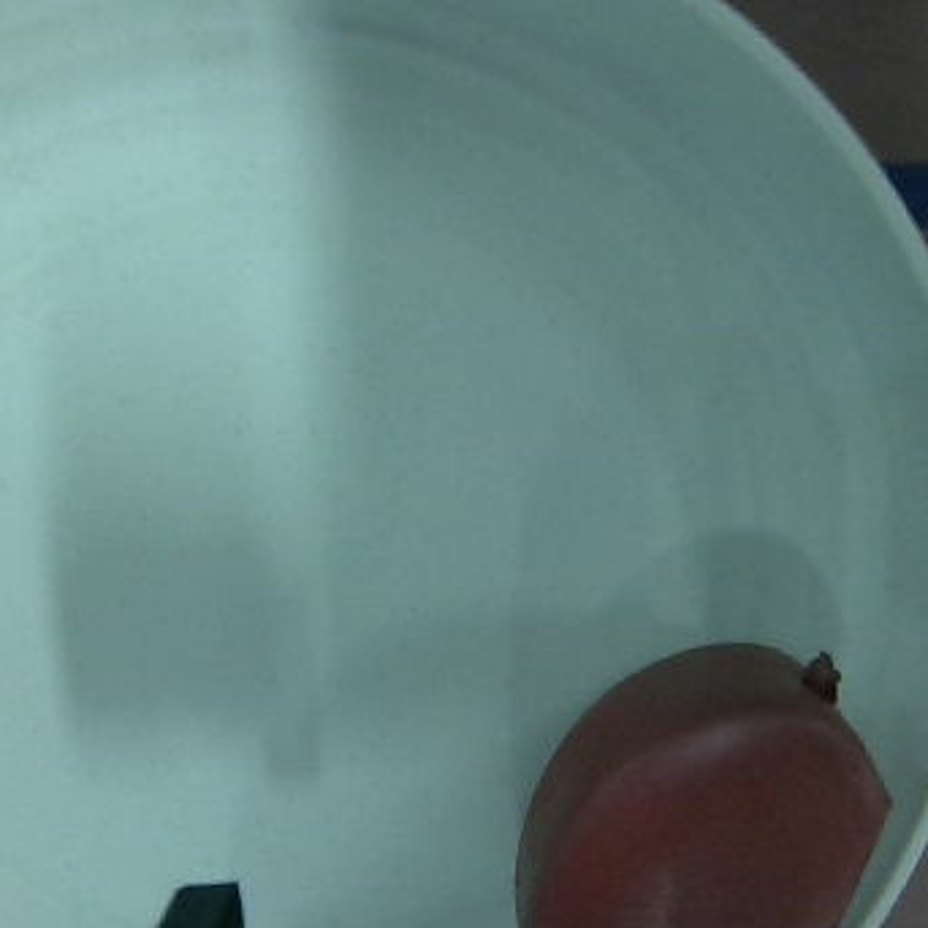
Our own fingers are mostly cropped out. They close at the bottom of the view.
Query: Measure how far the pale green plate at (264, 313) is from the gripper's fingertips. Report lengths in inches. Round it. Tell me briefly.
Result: 4 in away.
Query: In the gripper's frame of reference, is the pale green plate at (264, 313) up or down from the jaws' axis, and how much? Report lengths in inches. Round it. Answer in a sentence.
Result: Go 3 in up.
